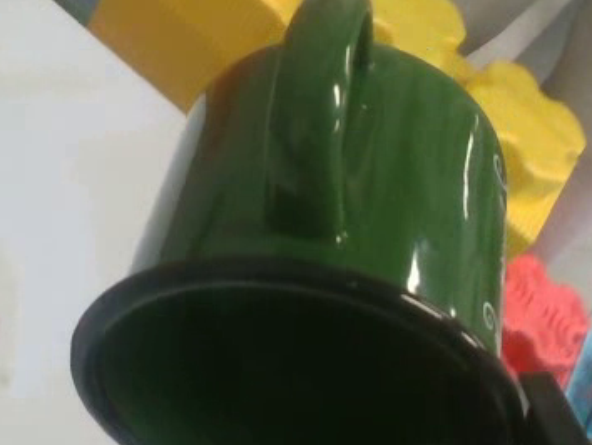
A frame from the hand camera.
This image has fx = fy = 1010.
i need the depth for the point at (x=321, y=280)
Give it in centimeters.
~15.3 cm

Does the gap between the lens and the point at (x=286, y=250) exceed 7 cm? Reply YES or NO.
YES

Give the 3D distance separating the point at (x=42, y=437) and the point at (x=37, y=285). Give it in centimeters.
~8.0 cm

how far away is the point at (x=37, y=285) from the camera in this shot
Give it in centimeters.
~50.2 cm

